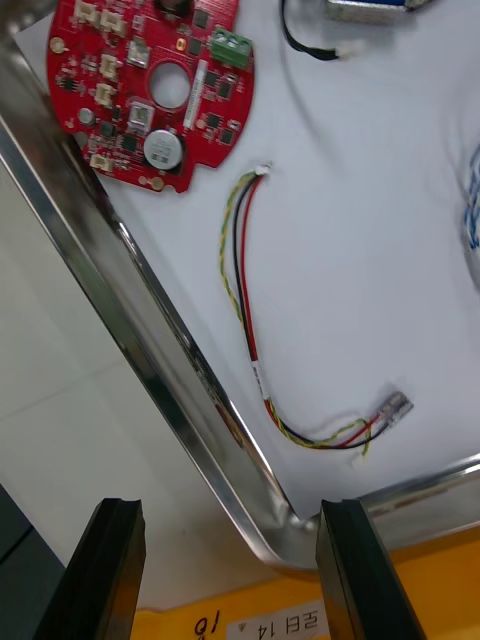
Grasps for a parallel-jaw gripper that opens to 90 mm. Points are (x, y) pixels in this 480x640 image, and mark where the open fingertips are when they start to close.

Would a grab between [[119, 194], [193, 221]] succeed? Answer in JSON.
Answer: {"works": false, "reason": "misses"}

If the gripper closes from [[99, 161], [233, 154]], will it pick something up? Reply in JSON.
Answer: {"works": true}

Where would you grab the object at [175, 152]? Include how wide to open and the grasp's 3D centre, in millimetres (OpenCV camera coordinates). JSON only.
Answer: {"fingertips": [[124, 155], [206, 147]], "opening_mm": 37, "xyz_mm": [-30, -77, 179]}

